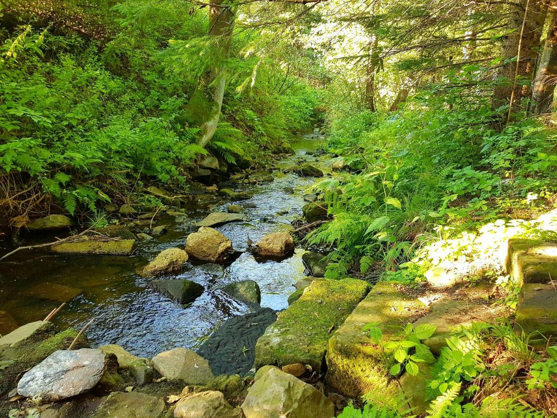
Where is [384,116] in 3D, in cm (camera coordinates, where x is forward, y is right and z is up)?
(866, 282, 246)

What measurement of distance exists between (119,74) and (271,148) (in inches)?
280

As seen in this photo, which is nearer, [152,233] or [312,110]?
[152,233]

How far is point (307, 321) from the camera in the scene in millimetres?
2914

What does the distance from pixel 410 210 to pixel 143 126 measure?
6383 mm

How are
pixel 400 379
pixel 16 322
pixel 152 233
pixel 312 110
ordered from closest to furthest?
1. pixel 400 379
2. pixel 16 322
3. pixel 152 233
4. pixel 312 110

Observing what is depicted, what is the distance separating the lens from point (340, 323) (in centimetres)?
282

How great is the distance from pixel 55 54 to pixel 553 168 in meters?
10.8

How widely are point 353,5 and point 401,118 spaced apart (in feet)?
8.30

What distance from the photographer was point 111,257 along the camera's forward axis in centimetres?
558

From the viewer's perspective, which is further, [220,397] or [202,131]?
[202,131]

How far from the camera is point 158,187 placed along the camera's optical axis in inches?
327

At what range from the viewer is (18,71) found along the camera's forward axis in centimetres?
621

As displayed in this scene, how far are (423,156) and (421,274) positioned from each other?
2.66 meters

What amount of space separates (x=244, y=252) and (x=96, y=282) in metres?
2.44

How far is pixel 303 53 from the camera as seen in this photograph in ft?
22.0

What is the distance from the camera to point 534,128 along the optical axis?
376 cm

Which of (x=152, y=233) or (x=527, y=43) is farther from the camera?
(x=152, y=233)

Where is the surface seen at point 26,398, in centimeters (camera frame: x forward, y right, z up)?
(229, -177, -133)

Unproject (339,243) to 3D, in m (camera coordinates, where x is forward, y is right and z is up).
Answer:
(5.14, 0.96, -0.54)

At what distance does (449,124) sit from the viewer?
5039 mm

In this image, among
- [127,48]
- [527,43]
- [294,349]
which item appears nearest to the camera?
[294,349]

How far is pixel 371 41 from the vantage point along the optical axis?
19.2 ft
